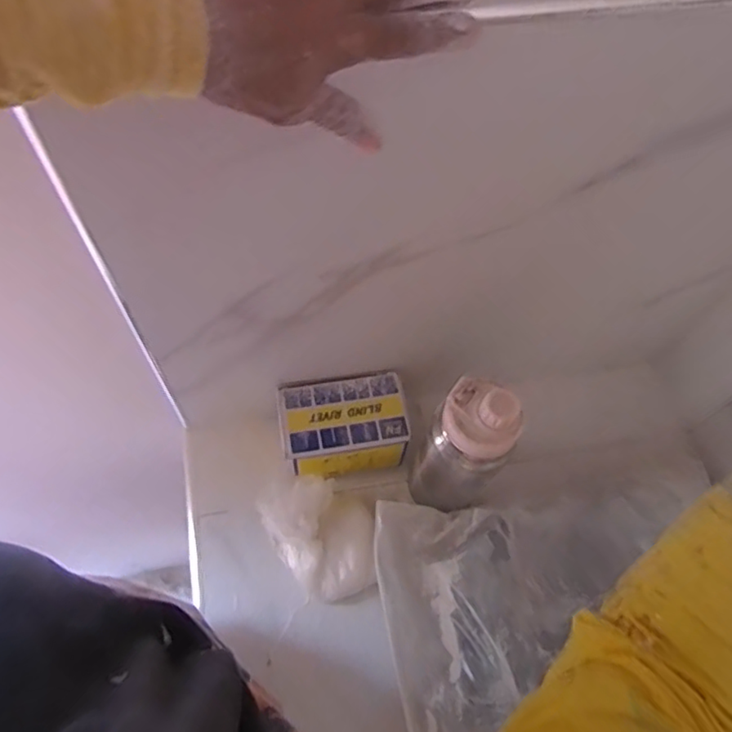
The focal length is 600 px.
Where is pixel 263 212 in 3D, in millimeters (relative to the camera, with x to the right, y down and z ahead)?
(-78, -118, 460)

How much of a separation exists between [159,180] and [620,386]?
2.005 feet

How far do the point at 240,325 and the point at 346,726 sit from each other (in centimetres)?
39.4

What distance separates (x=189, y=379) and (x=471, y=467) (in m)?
0.298

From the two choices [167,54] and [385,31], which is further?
[385,31]

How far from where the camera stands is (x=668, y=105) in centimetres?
42.5

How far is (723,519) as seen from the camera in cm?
31.2

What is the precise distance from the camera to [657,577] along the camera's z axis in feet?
1.072

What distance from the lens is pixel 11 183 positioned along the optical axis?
671 mm

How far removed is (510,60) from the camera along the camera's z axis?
0.428 metres

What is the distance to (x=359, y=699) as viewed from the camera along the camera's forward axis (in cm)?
58.2

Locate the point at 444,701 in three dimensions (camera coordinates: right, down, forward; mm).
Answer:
(71, 307, 552)

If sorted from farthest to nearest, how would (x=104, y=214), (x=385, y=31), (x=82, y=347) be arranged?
(x=82, y=347) > (x=104, y=214) > (x=385, y=31)

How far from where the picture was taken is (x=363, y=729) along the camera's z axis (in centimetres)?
56.7

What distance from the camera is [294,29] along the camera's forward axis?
0.876 feet

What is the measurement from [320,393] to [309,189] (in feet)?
0.867

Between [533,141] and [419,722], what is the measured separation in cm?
51.1

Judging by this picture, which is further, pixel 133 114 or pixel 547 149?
pixel 547 149

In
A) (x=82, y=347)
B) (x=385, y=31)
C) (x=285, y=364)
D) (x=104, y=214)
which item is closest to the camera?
(x=385, y=31)

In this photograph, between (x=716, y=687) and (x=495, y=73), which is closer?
(x=716, y=687)

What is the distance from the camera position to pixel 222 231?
462 mm

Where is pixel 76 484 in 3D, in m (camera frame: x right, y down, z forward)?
(-0.421, 0.173, 0.875)

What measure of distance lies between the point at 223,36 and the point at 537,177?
29.3 centimetres
